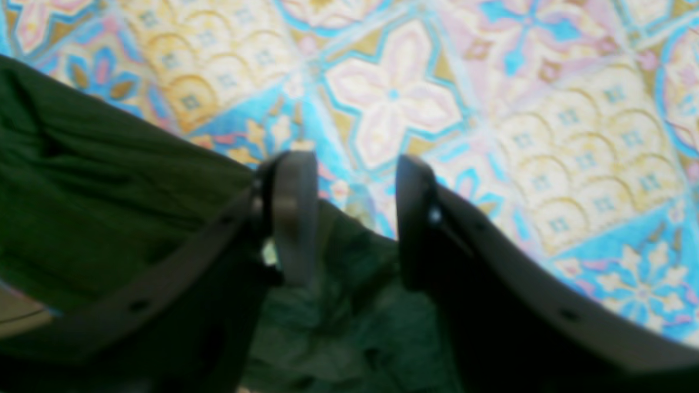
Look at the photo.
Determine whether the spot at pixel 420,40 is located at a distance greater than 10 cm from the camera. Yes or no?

Yes.

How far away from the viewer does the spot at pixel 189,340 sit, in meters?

Approx. 0.064 m.

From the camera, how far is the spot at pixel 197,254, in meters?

Approx. 0.073 m.

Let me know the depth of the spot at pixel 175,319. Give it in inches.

Approx. 2.3 in.

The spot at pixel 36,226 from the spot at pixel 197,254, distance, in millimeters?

Approx. 193 mm.

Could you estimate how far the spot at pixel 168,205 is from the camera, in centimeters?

Approx. 19.0 cm.

